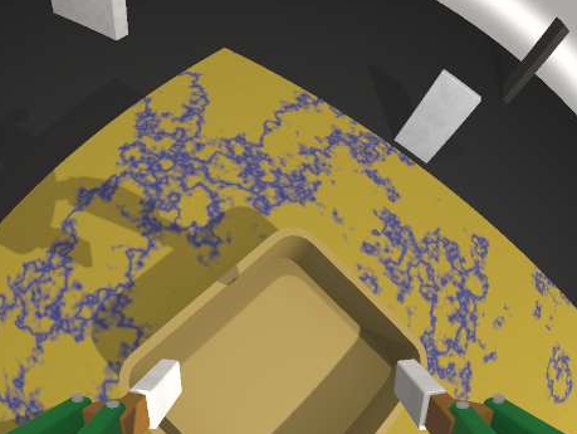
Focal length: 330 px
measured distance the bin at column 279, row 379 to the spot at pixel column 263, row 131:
0.271 m
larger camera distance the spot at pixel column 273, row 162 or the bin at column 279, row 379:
the spot at pixel column 273, row 162
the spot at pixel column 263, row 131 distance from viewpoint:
0.379 m
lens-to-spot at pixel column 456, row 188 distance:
1.497 m
